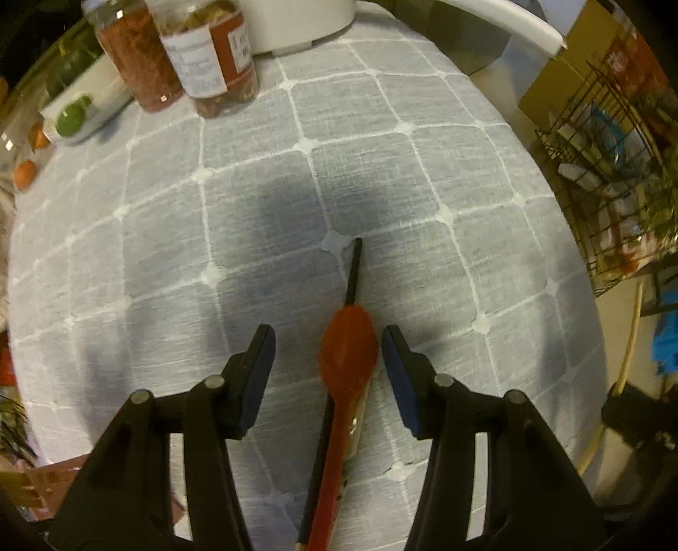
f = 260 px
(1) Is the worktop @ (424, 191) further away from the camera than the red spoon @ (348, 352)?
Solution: yes
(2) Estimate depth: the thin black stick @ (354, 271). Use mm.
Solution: 140
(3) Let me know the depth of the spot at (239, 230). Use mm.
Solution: 145
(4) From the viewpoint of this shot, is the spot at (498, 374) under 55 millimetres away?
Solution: no
